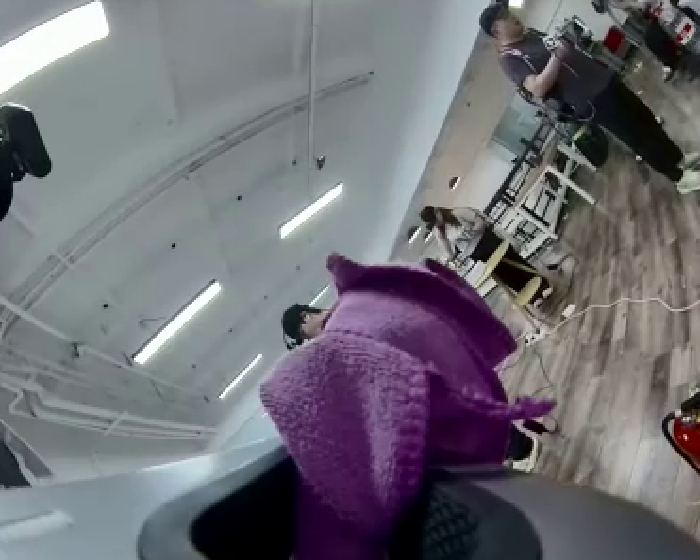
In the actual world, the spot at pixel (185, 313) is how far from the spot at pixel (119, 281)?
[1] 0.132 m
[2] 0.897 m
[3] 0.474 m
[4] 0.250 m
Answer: [2]
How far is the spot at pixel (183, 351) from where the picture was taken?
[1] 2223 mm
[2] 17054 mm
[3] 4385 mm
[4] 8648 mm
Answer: [3]
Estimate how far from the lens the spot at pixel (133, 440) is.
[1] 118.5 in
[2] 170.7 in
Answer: [1]
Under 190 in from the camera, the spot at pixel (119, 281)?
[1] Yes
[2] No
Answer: [1]
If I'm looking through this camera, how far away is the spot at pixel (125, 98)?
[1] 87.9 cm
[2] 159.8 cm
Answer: [2]
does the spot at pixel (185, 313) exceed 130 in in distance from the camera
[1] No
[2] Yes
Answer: [1]
